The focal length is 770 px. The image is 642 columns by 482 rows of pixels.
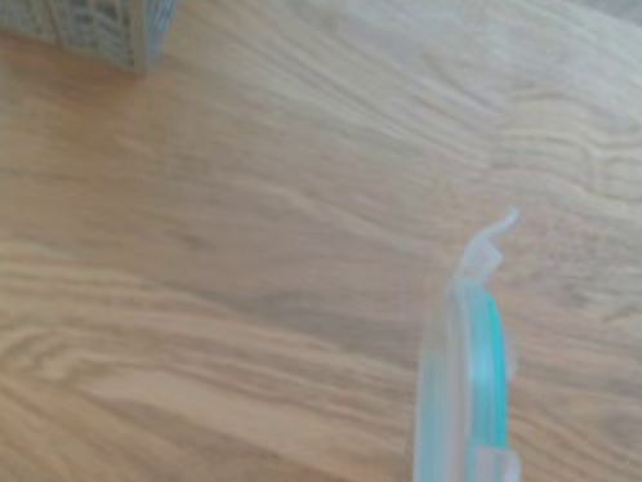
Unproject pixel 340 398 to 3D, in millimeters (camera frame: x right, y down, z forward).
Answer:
(8, 64, 311)

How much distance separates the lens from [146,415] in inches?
11.69

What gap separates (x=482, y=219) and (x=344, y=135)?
7.1 centimetres

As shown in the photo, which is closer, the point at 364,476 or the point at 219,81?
the point at 364,476

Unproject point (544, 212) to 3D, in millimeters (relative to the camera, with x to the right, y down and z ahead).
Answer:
(100, -13, 349)

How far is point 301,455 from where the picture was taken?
0.302 metres

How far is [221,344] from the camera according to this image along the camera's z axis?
1.014ft

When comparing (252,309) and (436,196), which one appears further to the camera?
(436,196)

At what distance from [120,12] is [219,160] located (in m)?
0.073

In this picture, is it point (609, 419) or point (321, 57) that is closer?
point (609, 419)

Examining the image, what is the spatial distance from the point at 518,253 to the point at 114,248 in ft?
0.568

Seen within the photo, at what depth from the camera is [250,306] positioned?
315 millimetres

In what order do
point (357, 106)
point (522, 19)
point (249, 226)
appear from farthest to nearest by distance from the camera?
point (522, 19)
point (357, 106)
point (249, 226)

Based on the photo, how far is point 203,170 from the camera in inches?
12.94

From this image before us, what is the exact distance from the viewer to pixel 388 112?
0.350 m

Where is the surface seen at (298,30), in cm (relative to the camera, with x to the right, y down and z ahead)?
(-1.0, -9.6, 35.5)

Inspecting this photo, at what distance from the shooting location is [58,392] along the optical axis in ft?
0.965

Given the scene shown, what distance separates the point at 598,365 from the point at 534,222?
67mm

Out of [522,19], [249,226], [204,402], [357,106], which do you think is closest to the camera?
[204,402]

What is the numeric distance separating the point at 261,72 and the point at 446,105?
0.281ft

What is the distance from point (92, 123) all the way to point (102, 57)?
0.029 m

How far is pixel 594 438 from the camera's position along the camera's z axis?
324 mm

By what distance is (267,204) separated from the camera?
32.9cm
